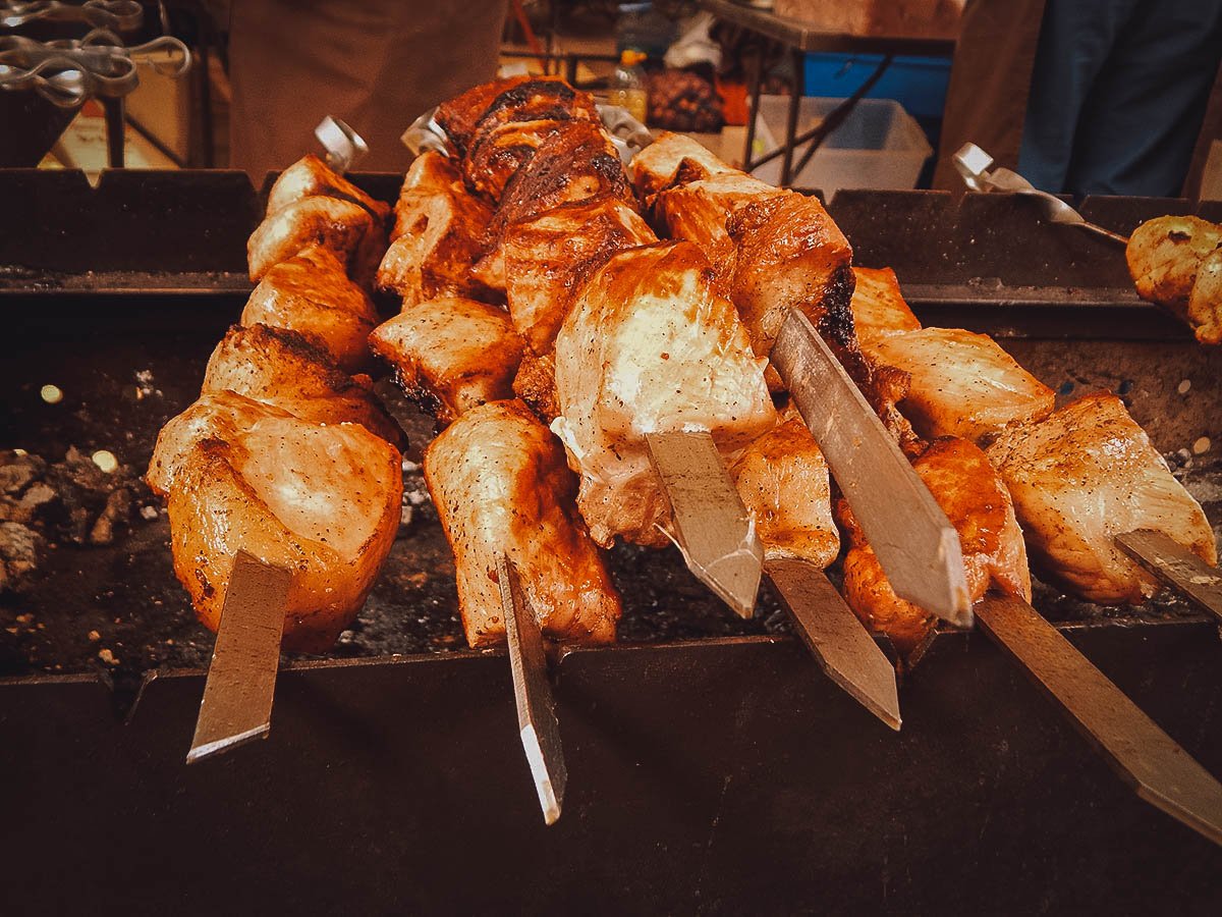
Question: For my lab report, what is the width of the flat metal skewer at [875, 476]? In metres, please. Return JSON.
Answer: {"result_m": 0.019}

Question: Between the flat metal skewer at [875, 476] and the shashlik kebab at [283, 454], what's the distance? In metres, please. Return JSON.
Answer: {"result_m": 0.227}

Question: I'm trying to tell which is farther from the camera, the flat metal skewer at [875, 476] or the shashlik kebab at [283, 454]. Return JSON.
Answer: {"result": "shashlik kebab"}

